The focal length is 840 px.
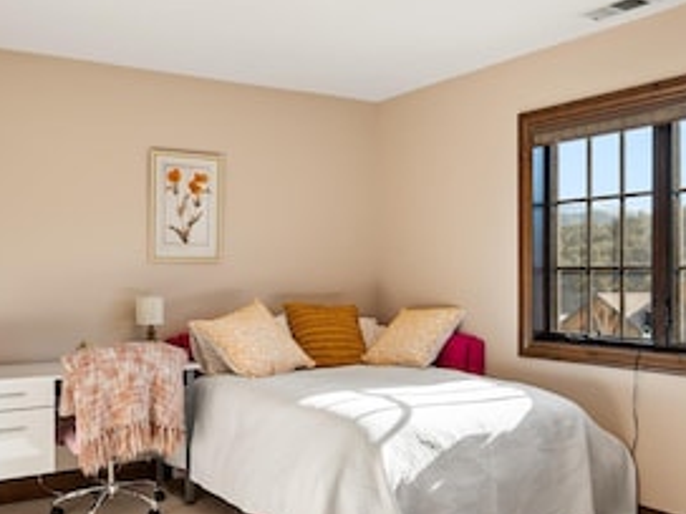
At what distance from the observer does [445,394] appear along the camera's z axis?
3886 mm

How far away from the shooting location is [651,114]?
403 centimetres

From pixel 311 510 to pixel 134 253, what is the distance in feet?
7.52

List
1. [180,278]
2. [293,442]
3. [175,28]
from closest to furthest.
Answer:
[293,442] < [175,28] < [180,278]

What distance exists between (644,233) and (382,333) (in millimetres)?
1809

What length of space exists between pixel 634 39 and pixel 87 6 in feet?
8.61

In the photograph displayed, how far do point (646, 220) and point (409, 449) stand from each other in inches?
70.0

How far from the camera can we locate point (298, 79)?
213 inches

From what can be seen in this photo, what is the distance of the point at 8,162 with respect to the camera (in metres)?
4.67

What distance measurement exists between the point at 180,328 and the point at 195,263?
0.42m

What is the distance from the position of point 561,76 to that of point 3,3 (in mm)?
2806

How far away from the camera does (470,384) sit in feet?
13.7

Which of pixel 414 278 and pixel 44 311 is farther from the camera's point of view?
pixel 414 278

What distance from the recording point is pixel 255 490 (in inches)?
149

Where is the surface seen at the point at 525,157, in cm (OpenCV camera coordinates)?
(103, -56, 471)

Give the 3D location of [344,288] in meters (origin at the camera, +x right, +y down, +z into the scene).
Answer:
(0.01, 0.22, 5.85)

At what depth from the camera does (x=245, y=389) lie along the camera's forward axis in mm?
4189

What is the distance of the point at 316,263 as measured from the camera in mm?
5735

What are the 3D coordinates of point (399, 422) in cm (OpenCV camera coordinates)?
(24, 69, 346)

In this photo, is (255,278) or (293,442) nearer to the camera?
(293,442)

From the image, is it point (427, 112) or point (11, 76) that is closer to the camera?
point (11, 76)

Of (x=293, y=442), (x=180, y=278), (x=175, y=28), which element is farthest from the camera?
(x=180, y=278)

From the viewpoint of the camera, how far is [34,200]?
4.73m
